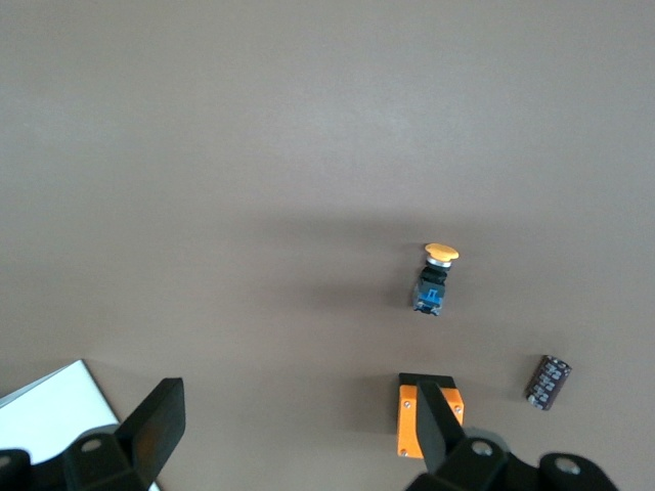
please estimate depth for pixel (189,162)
Somewhere near 49.7 cm.
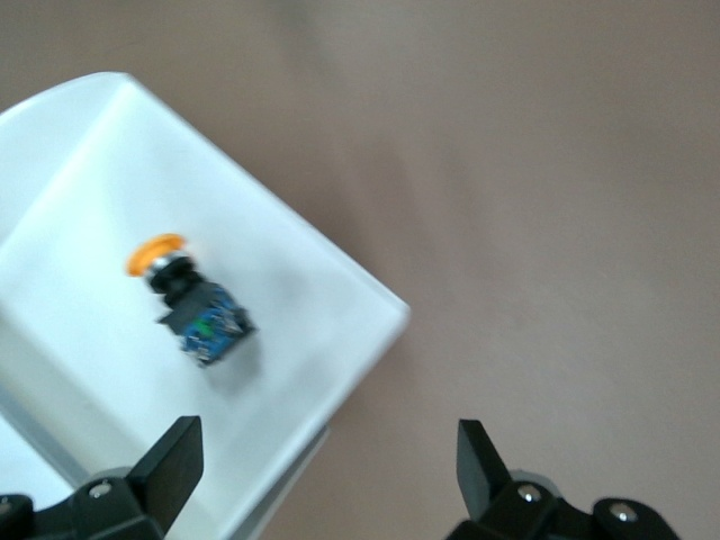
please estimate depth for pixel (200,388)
Somewhere near 28.4 cm.
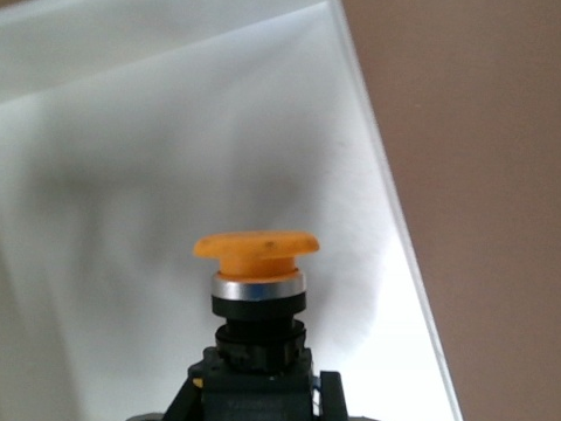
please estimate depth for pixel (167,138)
Somewhere near 22.0 cm.
